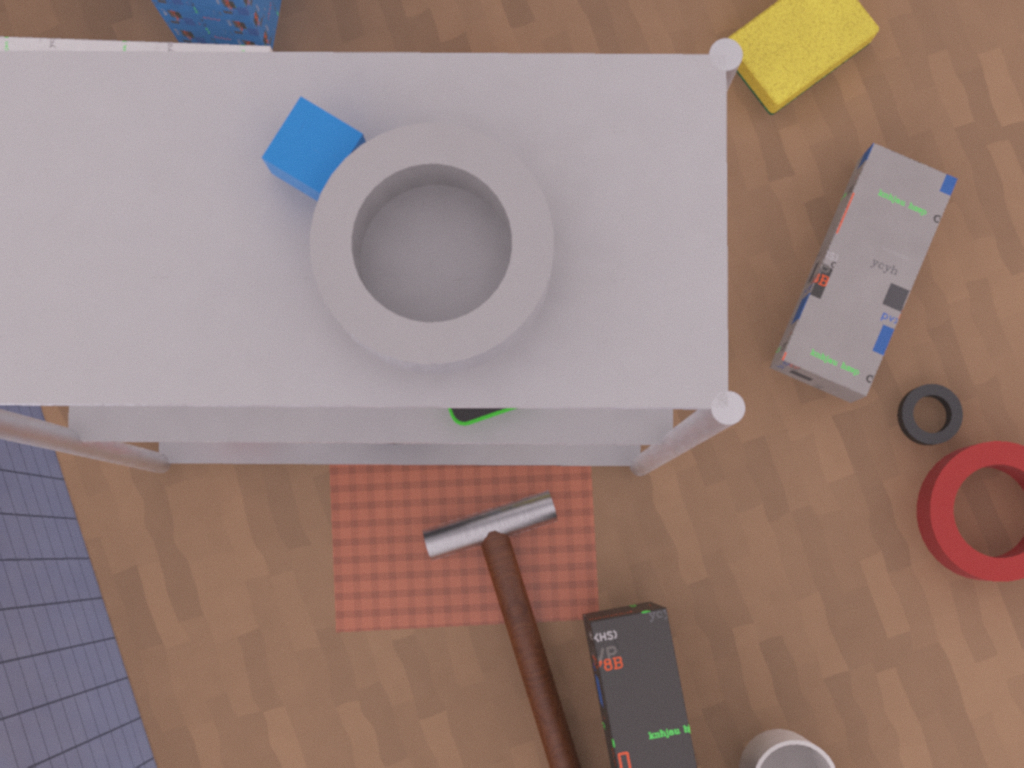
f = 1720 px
Looking through the camera, the sponge at column 799, row 46 is about 1.44 meters away.
Looking through the camera, the hammer at column 515, row 606 is about 1.41 meters away.
Looking through the camera, the box at column 863, row 273 is about 1.39 meters away.
Looking through the camera, point column 202, row 242 is about 0.86 meters away.
Looking through the camera, point column 864, row 319 is about 1.39 meters away.
